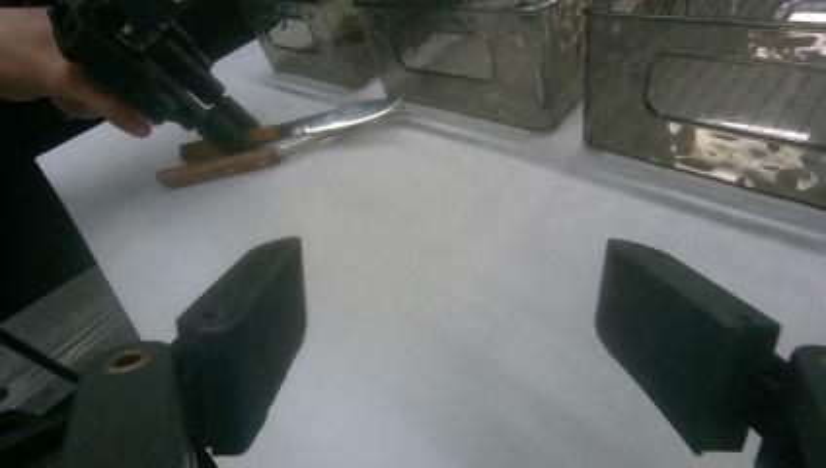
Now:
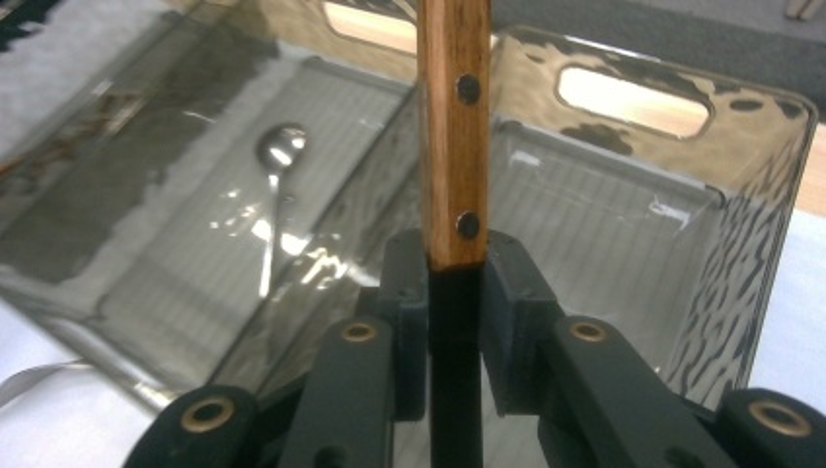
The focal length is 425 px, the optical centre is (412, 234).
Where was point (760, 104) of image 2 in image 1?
out of view
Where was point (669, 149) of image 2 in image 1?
out of view
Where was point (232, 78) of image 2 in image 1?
out of view
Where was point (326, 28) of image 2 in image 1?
out of view
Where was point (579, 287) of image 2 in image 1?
out of view
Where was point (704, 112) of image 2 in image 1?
out of view
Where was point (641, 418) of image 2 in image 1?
on the gripper
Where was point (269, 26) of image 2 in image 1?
out of view
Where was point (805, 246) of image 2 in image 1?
out of view
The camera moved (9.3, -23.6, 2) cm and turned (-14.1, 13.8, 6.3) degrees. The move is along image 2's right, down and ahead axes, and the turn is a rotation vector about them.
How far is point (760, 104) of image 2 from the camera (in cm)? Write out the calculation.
Same point in image 1: out of view, so can't triangulate
Estimated depth ~ 20.6 cm
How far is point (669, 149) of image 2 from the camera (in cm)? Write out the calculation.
Same point in image 1: out of view, so can't triangulate
Estimated depth ~ 26.0 cm
